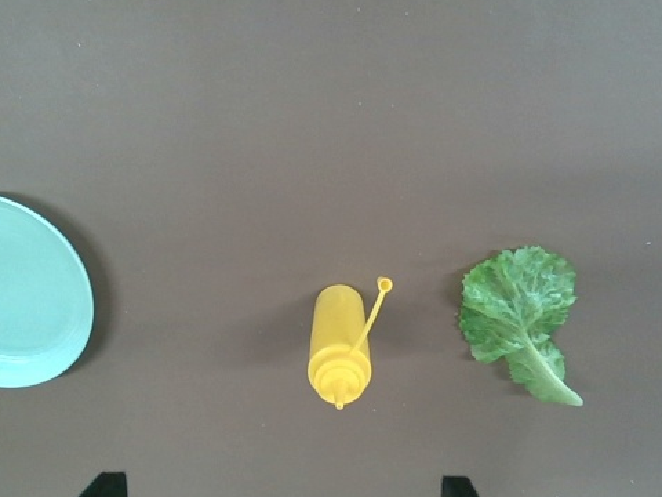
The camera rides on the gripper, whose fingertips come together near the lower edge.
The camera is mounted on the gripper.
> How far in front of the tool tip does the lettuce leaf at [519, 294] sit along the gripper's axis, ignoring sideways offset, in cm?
About 33.7 cm, forward only.
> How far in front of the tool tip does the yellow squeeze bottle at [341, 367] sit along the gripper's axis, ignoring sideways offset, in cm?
About 21.9 cm, forward only.
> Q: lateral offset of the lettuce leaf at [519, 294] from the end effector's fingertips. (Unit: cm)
Should be 19.6 cm to the right.
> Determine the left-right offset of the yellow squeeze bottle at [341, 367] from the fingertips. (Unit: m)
About 0.025 m to the right.
